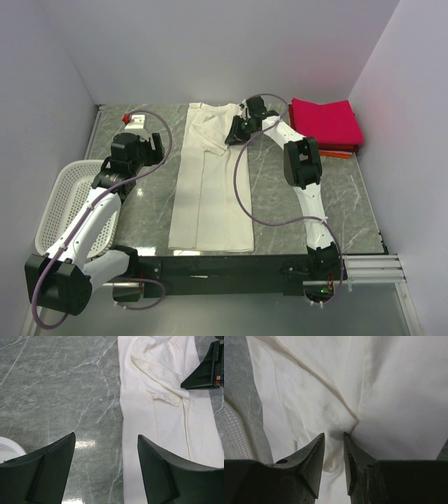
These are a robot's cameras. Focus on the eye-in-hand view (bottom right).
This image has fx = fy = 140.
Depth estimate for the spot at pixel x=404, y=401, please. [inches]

4.1 inches

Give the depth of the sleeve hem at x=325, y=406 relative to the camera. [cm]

15.7 centimetres

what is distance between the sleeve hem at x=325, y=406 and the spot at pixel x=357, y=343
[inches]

2.9 inches

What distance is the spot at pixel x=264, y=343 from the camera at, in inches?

6.9 inches

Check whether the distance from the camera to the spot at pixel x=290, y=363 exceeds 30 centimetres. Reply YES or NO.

NO

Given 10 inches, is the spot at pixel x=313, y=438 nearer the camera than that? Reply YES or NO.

YES

